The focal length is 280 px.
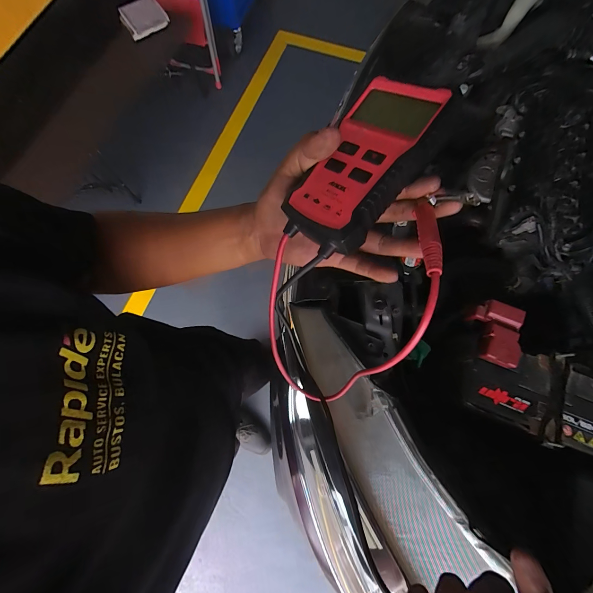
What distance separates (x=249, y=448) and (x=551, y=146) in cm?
137.5

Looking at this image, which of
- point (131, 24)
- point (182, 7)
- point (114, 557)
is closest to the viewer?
point (114, 557)

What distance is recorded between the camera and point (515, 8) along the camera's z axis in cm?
67.0

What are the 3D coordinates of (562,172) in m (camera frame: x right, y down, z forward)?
(0.554, -0.258, 0.587)

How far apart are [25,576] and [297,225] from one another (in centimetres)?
25.8

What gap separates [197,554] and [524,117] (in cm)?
182.8

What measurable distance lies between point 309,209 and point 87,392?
7.85 inches

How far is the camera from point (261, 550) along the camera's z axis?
116.8 cm

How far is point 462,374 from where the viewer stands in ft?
1.583

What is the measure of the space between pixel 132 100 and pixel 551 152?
1.944 metres

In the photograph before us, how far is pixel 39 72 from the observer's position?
122.6 centimetres

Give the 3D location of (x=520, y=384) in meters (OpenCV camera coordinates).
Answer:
(0.366, 0.143, 0.460)

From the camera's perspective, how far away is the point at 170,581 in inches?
9.95

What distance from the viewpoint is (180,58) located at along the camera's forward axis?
1.615 m

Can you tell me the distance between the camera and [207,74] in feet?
5.719

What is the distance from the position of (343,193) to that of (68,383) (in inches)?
8.78

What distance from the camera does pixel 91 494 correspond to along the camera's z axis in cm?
17.1

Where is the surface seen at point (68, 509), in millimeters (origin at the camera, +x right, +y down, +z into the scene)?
(-127, 119, 158)

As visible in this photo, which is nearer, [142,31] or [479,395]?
[479,395]

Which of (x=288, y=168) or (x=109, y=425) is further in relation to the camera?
(x=288, y=168)

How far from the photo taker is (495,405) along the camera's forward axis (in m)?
0.457

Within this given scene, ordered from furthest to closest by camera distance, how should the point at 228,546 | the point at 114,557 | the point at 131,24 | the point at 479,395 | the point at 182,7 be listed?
the point at 182,7
the point at 131,24
the point at 228,546
the point at 479,395
the point at 114,557

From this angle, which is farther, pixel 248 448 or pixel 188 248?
pixel 248 448
